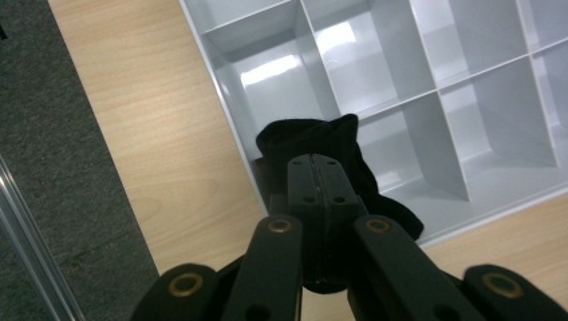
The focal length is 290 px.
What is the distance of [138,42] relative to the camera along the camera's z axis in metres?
0.21

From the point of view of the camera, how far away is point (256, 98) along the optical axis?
222mm

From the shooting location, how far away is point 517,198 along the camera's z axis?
0.17 m

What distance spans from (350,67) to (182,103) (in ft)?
0.43

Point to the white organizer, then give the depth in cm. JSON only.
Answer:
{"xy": [430, 74], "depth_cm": 17.5}

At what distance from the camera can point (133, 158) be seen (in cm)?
22.4

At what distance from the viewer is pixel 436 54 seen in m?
0.23

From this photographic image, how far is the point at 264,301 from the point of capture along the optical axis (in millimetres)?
49

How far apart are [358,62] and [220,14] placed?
0.360 feet

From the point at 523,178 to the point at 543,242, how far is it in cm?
12.1

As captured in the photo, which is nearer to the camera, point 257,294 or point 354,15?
point 257,294

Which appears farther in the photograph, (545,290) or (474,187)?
(545,290)

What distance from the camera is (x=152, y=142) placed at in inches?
8.80

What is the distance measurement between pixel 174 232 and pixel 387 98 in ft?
0.66

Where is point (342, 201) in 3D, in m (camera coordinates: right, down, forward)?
(0.017, 0.012, 0.082)

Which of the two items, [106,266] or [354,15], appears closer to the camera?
[354,15]

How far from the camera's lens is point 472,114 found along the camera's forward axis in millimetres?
233

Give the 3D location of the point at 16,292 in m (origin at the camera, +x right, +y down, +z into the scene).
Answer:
(-0.822, 0.410, 0.892)

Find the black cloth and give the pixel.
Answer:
(315, 142)
